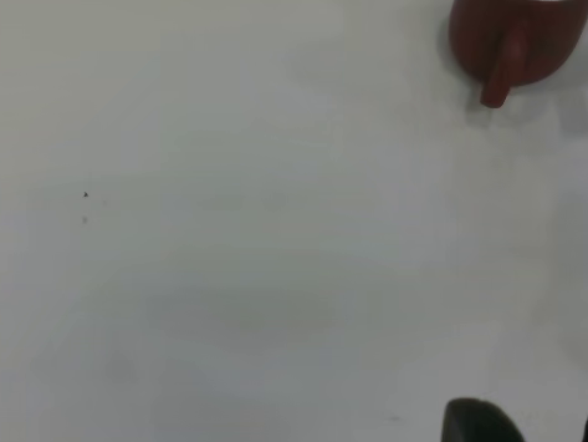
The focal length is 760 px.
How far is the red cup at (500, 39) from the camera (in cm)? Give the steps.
Physical size ≈ 9.1 cm
Edge pixels: (449, 39), (578, 39)
Apparent size = 578 - 449 = 129 px
Depth = focal length × physical size / apparent size = 760 × 9.1 / 129 = 53.6 cm
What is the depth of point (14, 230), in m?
0.534
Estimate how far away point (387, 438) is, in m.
0.466
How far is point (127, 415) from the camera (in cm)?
47.6
